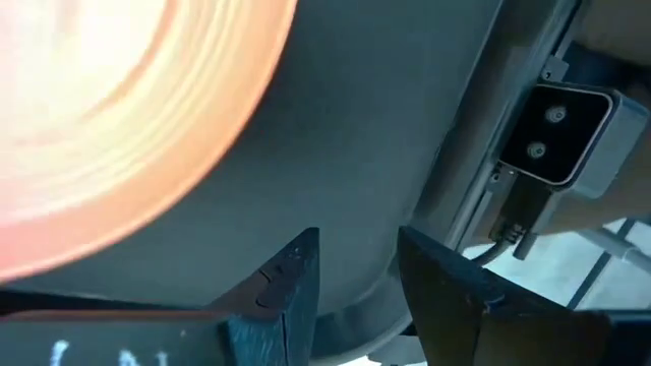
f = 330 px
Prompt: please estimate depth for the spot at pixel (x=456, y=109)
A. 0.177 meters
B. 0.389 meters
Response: A.

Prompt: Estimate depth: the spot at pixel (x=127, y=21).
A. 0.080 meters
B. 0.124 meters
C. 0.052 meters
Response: B.

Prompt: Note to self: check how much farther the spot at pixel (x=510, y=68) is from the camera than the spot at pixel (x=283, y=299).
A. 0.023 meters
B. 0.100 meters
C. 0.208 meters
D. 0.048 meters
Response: B.

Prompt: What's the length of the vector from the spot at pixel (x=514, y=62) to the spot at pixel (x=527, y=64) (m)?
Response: 0.006 meters

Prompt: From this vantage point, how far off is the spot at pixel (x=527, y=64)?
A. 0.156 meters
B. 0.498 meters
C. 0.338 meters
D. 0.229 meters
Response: A.

